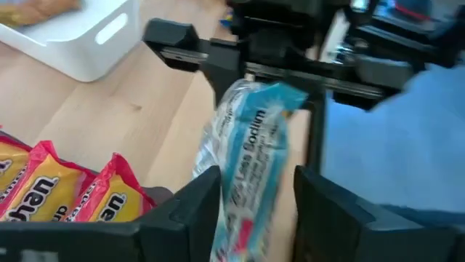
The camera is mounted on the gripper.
**Suppose the image is mirrored so that its left and right trade places. Is the red-labelled Maruchan packet @ column 113, row 201 then on the left or right side?**
Right

**If this photo were rotated a quarter turn anticlockwise, which part would the red-labelled Maruchan packet @ column 113, row 201 end up in, top or bottom?**
Bottom

**Which of the blue-labelled crinkled plastic ramen packet @ column 244, row 141 or the red-labelled Maruchan packet @ column 113, row 201 has the larger y coordinate if y increases upward in the image?**
The blue-labelled crinkled plastic ramen packet

**From the camera's perspective, should a hand pushing the beef packet @ column 15, row 149 sideways away from the gripper start on its left or right side?**
Right

**To move the beef packet @ column 15, row 149 toward the frame edge it is already nearest, should the wrist yaw right or left?**
Right

**A horizontal line sweeps up the photo from the bottom edge. Which of the beef packet @ column 15, row 149 or the red-labelled Maruchan packet @ column 113, row 201 does it touch first?**
The red-labelled Maruchan packet

